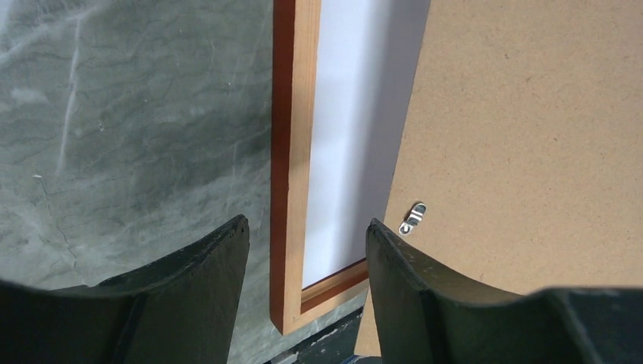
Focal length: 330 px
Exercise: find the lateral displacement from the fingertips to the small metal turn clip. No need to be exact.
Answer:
59 mm to the right, approximately.
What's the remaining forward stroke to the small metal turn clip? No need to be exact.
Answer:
Around 23 mm to go.
